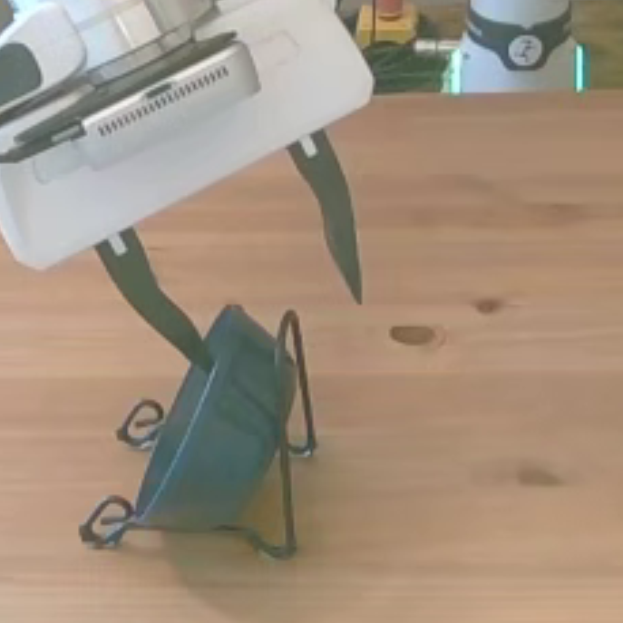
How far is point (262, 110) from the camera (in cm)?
53.6
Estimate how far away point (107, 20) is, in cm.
48.4
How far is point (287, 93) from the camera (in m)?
0.537
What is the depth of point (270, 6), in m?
0.526
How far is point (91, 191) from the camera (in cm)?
52.5
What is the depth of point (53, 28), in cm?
48.4
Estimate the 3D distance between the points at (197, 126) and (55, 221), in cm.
8.3
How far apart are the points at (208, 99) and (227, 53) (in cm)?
2.5
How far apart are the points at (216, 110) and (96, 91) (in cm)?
5.8
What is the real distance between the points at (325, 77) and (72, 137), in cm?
12.8
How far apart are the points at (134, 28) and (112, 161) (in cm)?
7.3
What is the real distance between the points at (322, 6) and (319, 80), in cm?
3.7
